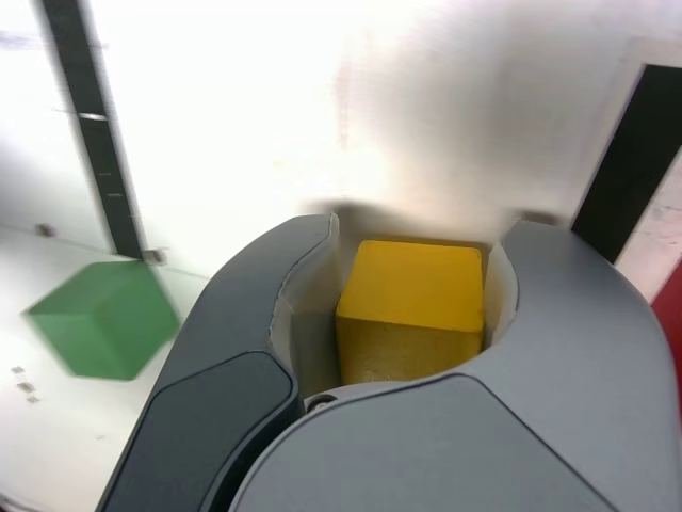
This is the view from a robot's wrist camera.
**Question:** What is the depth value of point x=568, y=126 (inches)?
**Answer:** About 4.7 inches

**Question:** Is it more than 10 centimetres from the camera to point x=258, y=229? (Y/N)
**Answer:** Y

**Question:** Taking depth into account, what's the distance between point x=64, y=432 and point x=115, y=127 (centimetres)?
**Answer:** About 30.3 centimetres

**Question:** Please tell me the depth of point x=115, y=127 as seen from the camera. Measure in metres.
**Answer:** About 0.162 metres

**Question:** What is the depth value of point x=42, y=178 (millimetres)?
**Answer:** About 189 millimetres

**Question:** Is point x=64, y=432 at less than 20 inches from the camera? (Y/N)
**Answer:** Y

